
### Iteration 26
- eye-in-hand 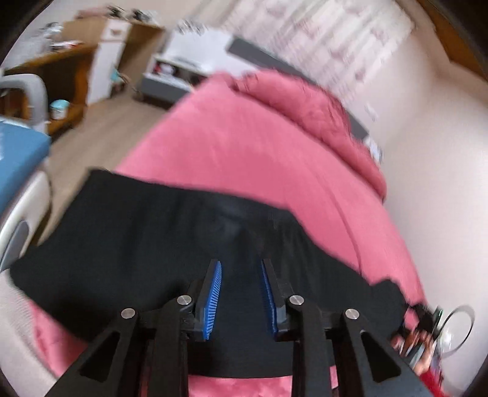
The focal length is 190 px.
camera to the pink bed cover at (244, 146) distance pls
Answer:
467 mm

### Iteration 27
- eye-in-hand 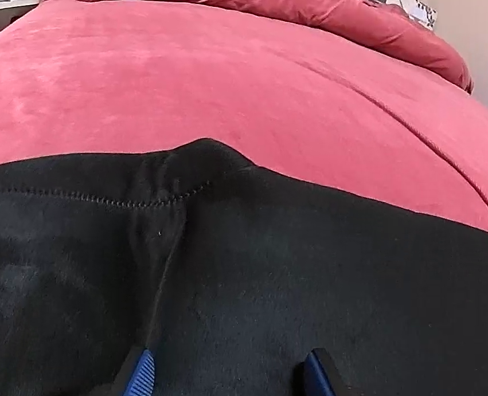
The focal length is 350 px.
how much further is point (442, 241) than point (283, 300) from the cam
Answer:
66 mm
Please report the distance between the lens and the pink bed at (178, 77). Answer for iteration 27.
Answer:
338 mm

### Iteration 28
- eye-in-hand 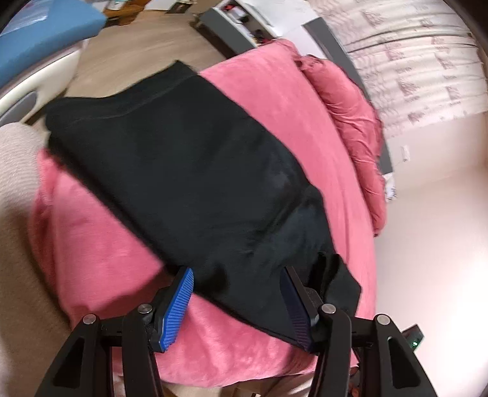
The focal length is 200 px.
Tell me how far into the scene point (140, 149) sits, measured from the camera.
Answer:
129 mm
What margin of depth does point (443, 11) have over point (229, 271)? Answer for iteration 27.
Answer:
1842 mm
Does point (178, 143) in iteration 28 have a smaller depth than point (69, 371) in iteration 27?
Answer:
no

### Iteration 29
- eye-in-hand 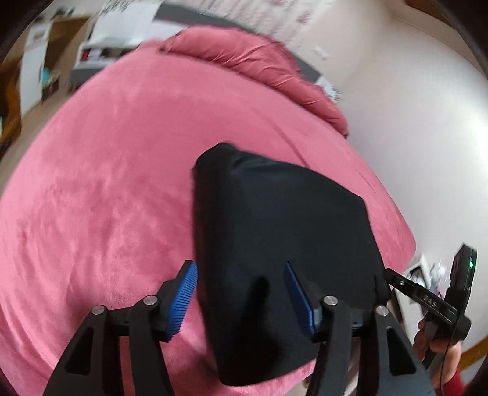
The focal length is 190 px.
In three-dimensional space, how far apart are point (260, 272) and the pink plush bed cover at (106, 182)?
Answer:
185 mm

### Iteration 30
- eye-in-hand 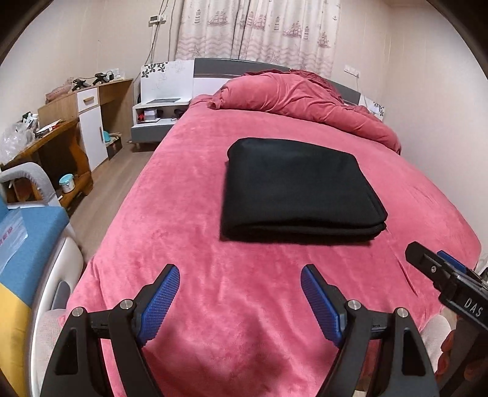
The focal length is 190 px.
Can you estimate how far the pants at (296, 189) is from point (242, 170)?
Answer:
96 mm
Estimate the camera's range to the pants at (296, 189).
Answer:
288 mm
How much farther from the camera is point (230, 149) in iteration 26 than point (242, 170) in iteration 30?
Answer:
113 mm
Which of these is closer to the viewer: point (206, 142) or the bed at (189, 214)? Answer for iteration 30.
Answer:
the bed at (189, 214)
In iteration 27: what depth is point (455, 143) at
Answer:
447 mm
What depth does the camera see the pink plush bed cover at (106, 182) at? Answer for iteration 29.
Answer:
168 mm
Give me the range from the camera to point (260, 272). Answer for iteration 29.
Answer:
146 mm
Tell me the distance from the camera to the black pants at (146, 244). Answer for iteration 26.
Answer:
178 mm
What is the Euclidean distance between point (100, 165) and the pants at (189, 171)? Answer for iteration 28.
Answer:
74 mm
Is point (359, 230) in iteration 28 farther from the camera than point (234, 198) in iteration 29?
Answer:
yes
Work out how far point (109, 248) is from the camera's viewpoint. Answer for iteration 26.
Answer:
154 mm
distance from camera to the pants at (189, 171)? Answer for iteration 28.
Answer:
159 mm
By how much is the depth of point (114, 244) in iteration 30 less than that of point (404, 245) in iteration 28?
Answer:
1452 mm
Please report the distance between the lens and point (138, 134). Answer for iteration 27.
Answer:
230 mm
